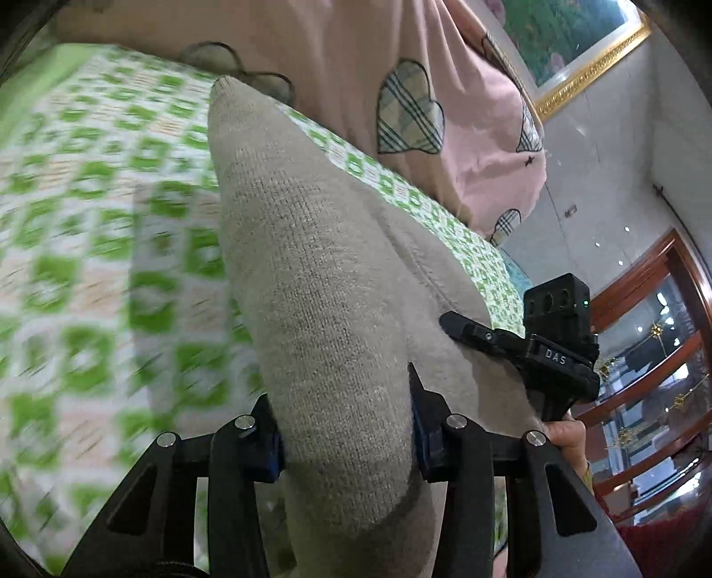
Question: the depth at the point at x=133, y=295?
Answer: Approx. 0.139 m

Question: Tell me how far into the scene the point at x=543, y=204 sits, measured from the camera.
Answer: Approx. 1.186 m

Question: How far back from the lens is the point at x=284, y=334?
Answer: Approx. 0.093 m

Question: Distance of the point at x=135, y=266 from the lens?
Answer: Approx. 0.146 m

Question: what is distance between the point at x=284, y=334 and the point at x=543, y=204
Answer: Approx. 1.633 m

